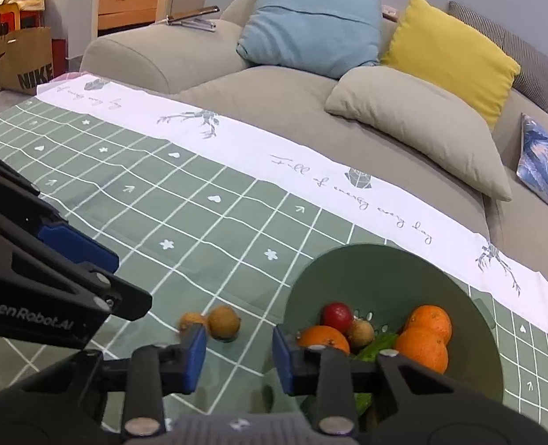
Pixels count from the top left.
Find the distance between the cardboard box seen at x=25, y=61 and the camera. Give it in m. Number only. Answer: 1.271
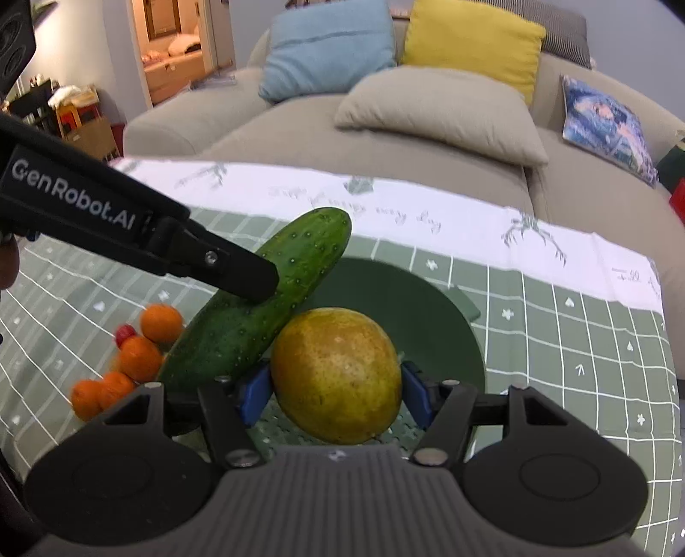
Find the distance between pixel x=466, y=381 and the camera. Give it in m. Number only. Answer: 0.194
